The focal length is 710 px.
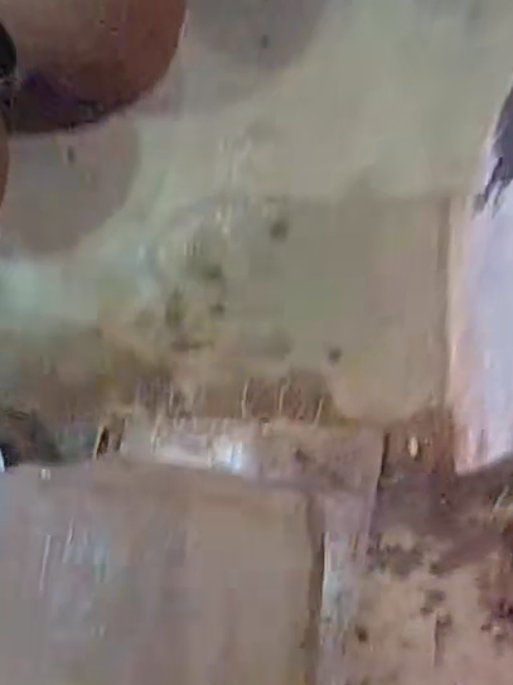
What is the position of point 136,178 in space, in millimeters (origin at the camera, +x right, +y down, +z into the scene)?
(-180, -229, 1094)

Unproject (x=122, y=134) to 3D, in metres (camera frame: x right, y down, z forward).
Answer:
(-0.199, -0.290, 1.094)

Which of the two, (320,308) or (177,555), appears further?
(320,308)

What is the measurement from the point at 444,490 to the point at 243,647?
0.43 meters

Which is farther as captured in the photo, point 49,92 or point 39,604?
point 49,92

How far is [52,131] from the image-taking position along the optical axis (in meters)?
1.07

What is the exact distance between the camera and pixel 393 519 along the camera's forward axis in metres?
0.99

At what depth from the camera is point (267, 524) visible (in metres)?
0.69

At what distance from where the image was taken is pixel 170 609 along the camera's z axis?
0.68 meters

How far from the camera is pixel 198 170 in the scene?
111.1 cm

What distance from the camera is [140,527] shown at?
2.304 feet

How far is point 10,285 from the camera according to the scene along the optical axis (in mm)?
1059

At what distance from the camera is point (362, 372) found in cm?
103.8

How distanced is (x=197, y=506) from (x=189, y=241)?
1.633ft

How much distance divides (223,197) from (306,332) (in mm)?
233

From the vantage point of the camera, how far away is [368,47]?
112.2 centimetres

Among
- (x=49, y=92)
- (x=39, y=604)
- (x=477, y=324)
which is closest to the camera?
(x=39, y=604)

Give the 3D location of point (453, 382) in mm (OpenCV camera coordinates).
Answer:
(251, 61, 989)

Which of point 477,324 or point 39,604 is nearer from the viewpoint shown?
point 39,604

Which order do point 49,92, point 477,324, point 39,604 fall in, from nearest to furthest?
point 39,604, point 477,324, point 49,92

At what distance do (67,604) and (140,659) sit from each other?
0.09 metres

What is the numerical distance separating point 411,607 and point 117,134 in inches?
30.89

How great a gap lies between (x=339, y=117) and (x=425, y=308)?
0.973 feet
